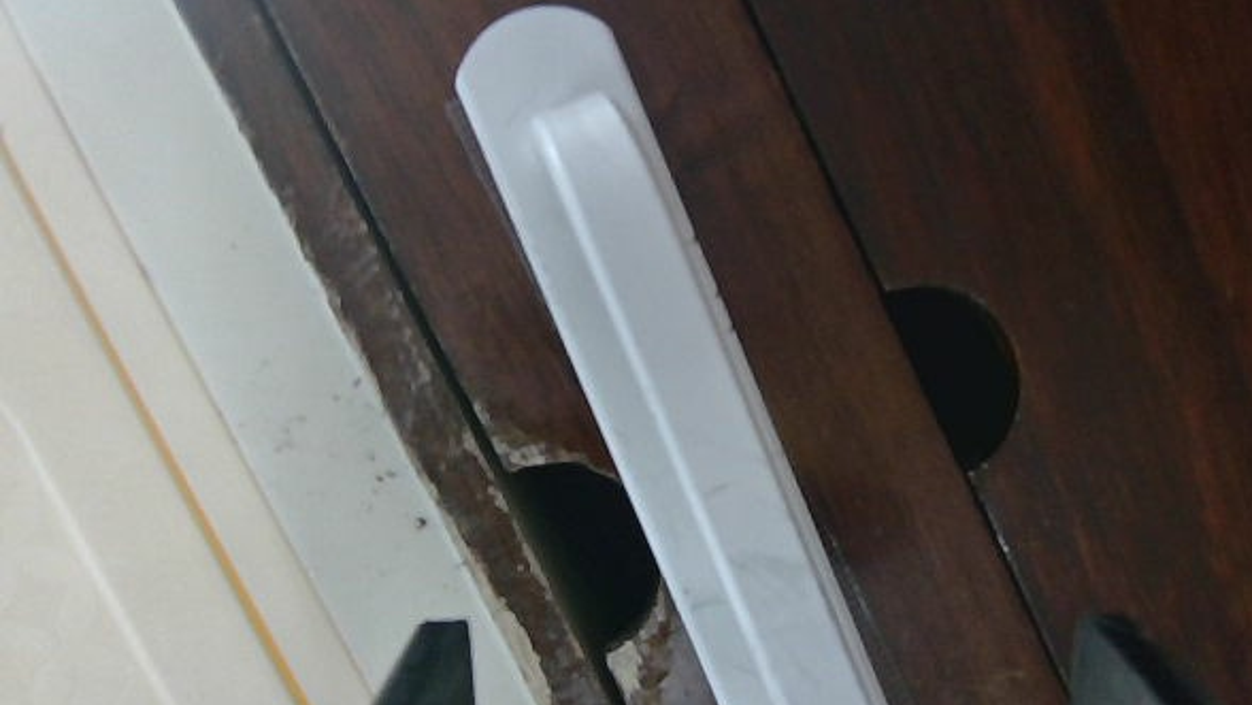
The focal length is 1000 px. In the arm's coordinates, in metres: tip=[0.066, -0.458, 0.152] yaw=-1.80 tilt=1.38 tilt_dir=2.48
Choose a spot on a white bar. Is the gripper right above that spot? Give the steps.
White bar: at (546, 90)
Where the gripper would land: (784, 604)
Gap right in the picture ≈ -0.095 m
Gap up in the picture ≈ 0.011 m
Picture right, in the arm's axes = (cos(yaw), sin(yaw)) = (cos(-1.80), sin(-1.80)) = (-0.227, -0.974)
Picture up, in the arm's axes = (-sin(yaw), cos(yaw)) = (0.974, -0.227)
Move = gap right × picture right + gap up × picture up = -0.095 × (-0.227, -0.974) + 0.011 × (0.974, -0.227) = (0.032, 0.090) m
New position = tip + move = (0.066, -0.458) + (0.032, 0.090) = (0.098, -0.368) m
Length of the move = √(0.032² + 0.090²) = 0.096 m
Lined up (within 0.02 m)? 0.096 ≥ 0.02, so no
